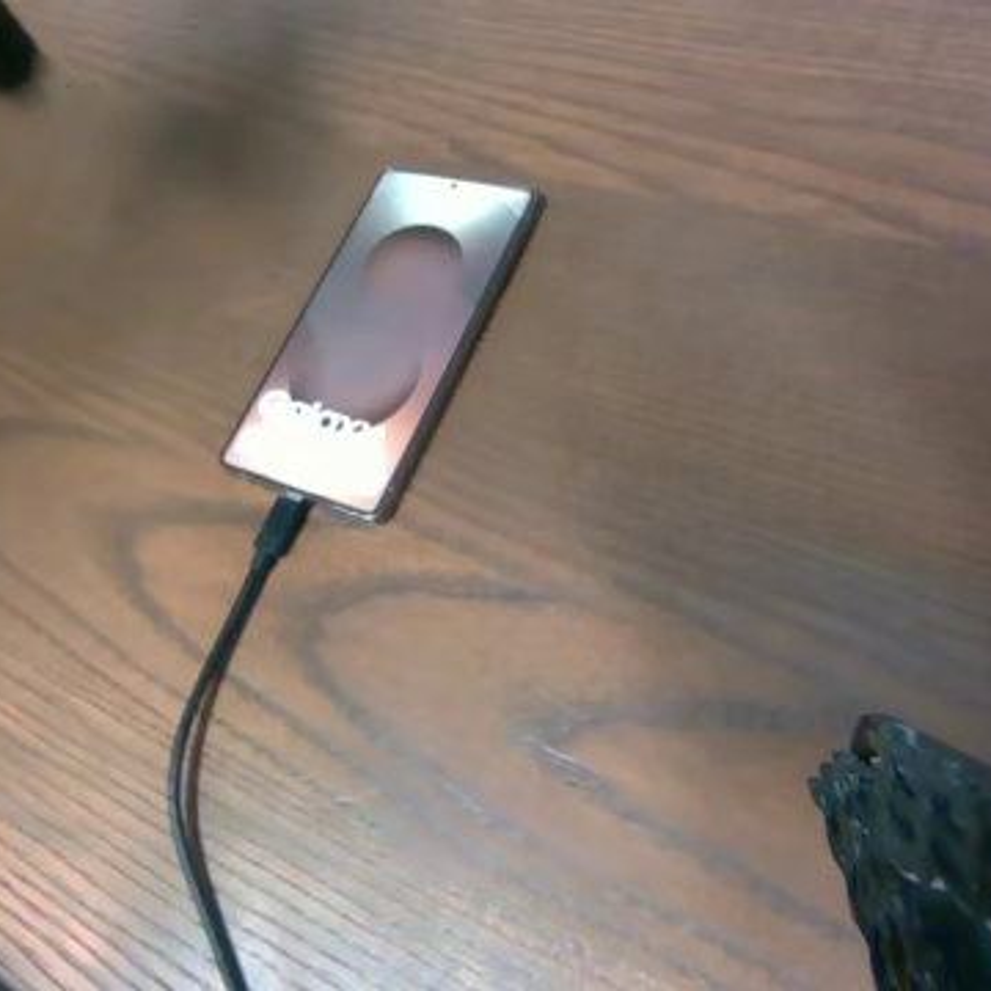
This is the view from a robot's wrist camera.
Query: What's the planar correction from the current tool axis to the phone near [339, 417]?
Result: The gripper should go 1.2 centimeters to the left and 5.1 centimeters down.
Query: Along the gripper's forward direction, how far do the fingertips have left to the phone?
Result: Around 26.6 centimeters to go.
